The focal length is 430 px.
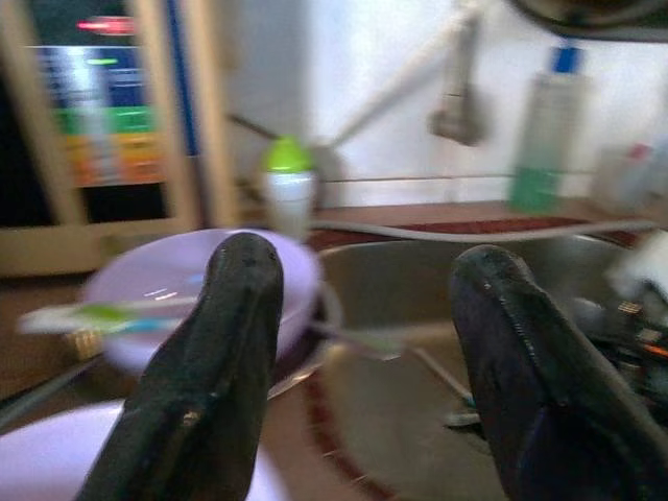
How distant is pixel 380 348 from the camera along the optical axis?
24.3cm

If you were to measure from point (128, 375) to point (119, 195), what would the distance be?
0.507 ft

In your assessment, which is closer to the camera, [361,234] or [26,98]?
[26,98]

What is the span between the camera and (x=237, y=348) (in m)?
0.06

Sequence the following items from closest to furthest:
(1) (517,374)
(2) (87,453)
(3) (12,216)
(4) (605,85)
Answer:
(1) (517,374)
(2) (87,453)
(3) (12,216)
(4) (605,85)

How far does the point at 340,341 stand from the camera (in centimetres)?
26.2

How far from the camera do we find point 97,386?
237mm

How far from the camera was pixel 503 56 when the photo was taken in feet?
1.65

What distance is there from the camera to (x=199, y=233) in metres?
0.33

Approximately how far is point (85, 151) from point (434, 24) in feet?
1.26

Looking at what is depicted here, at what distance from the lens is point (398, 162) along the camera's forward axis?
536 mm

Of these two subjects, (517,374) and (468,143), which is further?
(468,143)

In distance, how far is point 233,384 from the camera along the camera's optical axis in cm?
6.1

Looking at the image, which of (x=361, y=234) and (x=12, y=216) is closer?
(x=12, y=216)

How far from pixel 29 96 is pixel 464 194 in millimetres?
481

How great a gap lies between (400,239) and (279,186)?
0.16m

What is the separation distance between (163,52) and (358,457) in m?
0.29

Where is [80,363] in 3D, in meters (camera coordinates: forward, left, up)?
(0.242, 0.149, -0.067)

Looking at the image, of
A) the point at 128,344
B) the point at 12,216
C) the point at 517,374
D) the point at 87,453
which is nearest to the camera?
the point at 517,374

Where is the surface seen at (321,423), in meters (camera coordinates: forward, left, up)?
(0.248, 0.009, -0.104)

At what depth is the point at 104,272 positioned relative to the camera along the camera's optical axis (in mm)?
269

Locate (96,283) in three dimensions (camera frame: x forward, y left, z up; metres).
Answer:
(0.258, 0.149, -0.022)

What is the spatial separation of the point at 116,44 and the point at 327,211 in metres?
0.29
